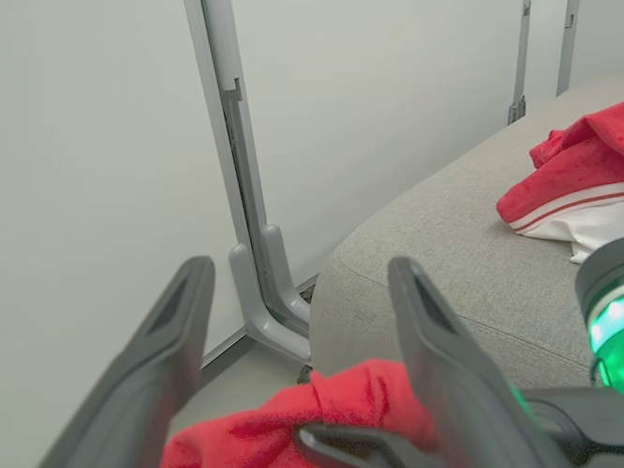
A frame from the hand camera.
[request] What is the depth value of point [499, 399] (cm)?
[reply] Around 6.6 cm
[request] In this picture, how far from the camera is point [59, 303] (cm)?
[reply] Around 58.2 cm
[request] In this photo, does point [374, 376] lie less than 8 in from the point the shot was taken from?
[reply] Yes
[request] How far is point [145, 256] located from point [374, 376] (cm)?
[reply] Around 59.3 cm
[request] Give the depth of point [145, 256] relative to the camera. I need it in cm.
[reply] Around 65.7 cm
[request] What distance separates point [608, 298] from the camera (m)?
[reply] Around 0.144 m
